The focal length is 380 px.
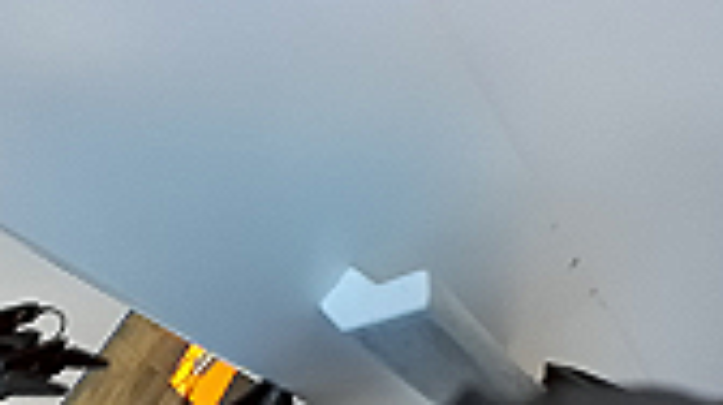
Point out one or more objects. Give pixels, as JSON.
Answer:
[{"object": "white panel", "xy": [268, 140]}, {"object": "small white handle", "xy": [376, 299]}]

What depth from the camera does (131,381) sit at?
239.4 centimetres

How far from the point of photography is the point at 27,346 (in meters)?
0.517
